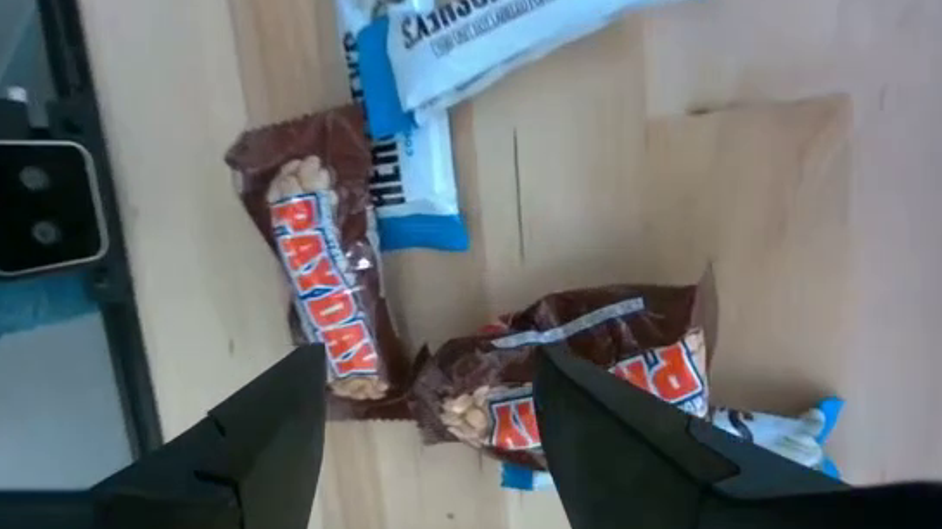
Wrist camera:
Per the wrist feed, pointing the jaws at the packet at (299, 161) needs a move up.
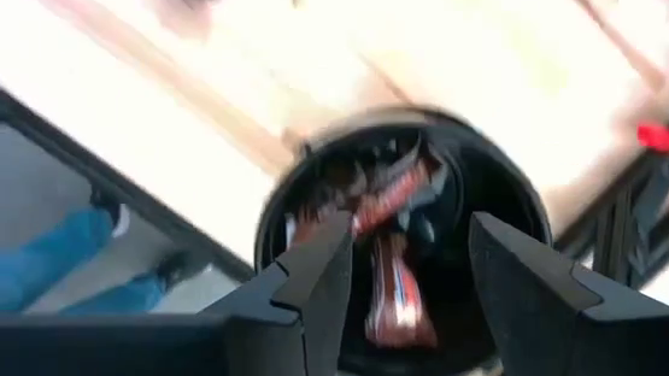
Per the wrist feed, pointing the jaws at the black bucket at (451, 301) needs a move down.
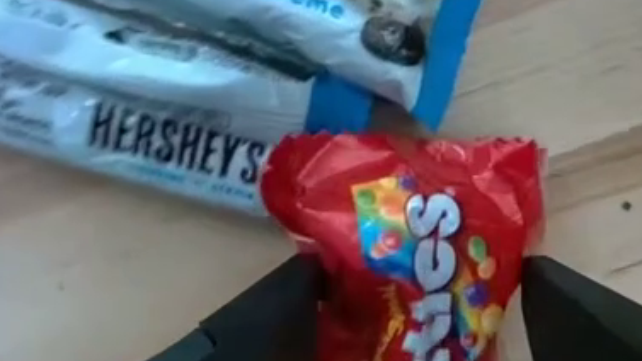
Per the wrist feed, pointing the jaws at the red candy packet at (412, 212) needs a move up.
